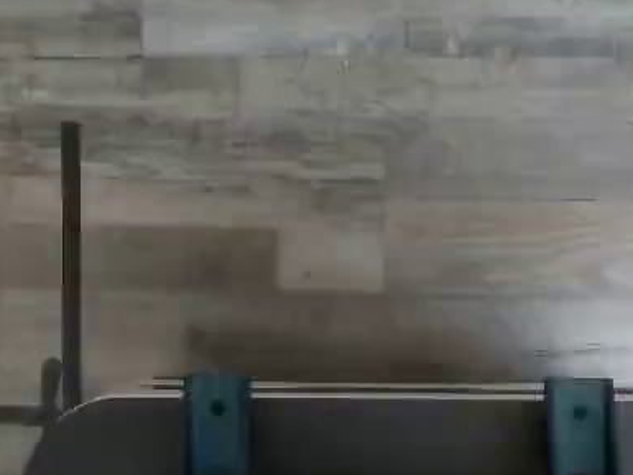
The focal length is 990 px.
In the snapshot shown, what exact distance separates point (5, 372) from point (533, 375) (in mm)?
528

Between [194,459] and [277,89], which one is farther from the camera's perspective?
[277,89]

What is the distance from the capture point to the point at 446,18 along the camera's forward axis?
39.19 inches

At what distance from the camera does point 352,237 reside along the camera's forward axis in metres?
0.990

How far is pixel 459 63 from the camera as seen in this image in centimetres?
99.3

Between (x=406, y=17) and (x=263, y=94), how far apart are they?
16.3cm

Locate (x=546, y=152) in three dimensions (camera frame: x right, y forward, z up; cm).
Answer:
(22.9, 98.8, 8.5)

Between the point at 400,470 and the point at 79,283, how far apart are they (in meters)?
0.461

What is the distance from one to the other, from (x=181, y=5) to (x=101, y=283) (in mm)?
291

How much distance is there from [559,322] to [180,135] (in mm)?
423

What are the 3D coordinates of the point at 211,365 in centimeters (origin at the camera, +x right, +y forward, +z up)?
(-10.6, 99.3, -12.9)

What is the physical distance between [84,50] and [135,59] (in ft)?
0.171

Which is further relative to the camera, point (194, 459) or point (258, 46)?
point (258, 46)

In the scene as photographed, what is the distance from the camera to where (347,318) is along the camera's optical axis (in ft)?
3.242

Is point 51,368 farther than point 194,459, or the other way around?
point 51,368

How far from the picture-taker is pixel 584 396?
0.634 metres

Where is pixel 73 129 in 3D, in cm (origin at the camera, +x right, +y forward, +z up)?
(-24.5, 100.3, 10.9)

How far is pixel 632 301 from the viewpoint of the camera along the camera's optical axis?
3.222ft

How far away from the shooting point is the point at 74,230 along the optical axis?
1.001m

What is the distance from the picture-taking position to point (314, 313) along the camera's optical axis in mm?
990

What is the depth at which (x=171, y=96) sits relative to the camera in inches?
39.41
